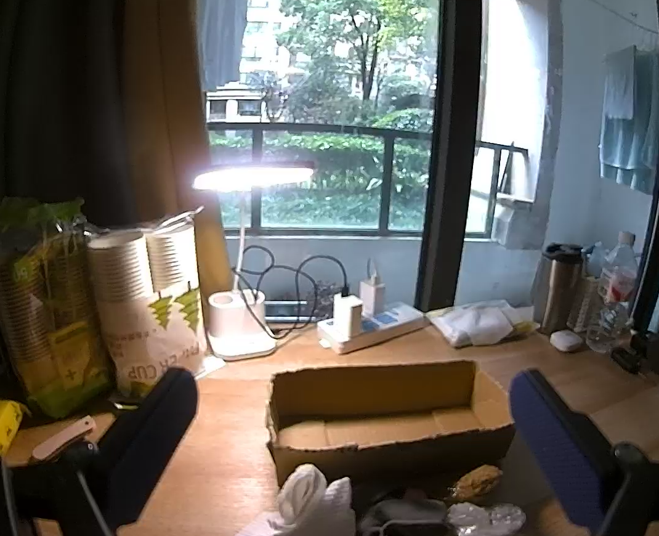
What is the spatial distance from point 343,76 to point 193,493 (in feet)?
2.60

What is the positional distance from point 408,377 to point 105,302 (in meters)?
0.38

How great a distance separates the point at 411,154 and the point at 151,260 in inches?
23.64

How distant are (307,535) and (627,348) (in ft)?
2.21

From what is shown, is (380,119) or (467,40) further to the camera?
(380,119)

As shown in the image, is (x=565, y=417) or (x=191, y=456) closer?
(x=565, y=417)

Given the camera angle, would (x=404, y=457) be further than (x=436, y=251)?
No

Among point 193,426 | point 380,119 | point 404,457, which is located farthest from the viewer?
point 380,119

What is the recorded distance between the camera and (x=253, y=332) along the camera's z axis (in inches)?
23.33

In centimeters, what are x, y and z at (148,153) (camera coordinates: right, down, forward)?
(-26.1, -16.2, 48.0)

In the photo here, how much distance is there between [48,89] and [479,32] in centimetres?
77.5

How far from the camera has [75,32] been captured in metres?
0.37

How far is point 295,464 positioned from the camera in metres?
0.32

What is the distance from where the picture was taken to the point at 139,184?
19.50 inches

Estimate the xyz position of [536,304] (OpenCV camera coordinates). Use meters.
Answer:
(0.407, 0.073, 0.661)

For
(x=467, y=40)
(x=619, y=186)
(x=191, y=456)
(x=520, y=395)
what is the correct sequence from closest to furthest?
(x=520, y=395), (x=191, y=456), (x=467, y=40), (x=619, y=186)

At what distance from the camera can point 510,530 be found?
0.24 m

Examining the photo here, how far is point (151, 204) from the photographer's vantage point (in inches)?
20.00

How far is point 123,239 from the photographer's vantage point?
37.8cm

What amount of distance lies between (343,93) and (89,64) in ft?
1.74

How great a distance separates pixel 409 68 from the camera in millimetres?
729

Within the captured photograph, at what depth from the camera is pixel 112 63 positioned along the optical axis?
0.41 meters

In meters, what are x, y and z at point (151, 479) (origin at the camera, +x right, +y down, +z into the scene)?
(-0.047, 0.054, 0.078)
